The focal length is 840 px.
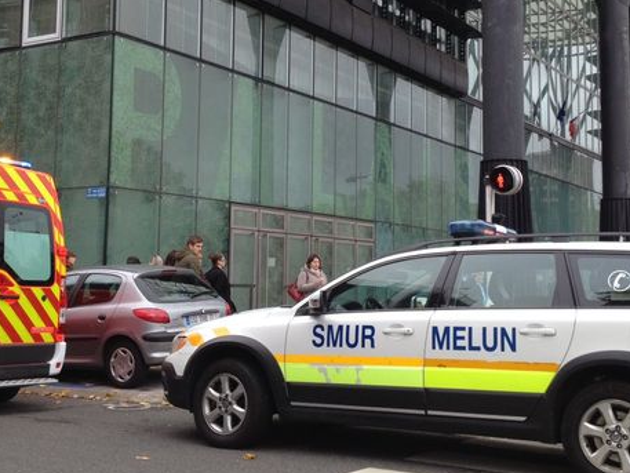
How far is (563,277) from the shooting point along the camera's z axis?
580 cm

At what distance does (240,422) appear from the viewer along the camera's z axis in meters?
6.62

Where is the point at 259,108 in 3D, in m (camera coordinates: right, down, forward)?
(-1.33, -3.09, 20.36)

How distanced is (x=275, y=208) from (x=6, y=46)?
704 centimetres

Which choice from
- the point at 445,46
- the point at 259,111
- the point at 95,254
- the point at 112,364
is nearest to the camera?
the point at 112,364

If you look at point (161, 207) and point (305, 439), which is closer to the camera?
point (305, 439)

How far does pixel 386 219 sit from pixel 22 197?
17015mm

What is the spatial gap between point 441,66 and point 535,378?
23275 mm

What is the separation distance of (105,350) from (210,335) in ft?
13.8

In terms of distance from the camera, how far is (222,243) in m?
18.9

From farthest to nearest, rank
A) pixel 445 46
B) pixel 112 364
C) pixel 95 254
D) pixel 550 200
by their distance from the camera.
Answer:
1. pixel 550 200
2. pixel 445 46
3. pixel 95 254
4. pixel 112 364

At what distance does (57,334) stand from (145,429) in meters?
1.98

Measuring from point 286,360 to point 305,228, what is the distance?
1502cm

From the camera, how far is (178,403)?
6.98m

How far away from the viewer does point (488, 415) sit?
18.8 ft

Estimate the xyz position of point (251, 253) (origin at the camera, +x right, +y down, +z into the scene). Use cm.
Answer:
(-149, 39, 1977)

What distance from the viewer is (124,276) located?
10652 millimetres

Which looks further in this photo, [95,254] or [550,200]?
[550,200]

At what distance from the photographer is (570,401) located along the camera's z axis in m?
5.56

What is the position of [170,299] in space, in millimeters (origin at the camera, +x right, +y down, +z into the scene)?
(-1816, 796, 10557)

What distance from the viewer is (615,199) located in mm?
17531

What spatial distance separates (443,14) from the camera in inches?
1091

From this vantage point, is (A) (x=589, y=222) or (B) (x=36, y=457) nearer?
(B) (x=36, y=457)
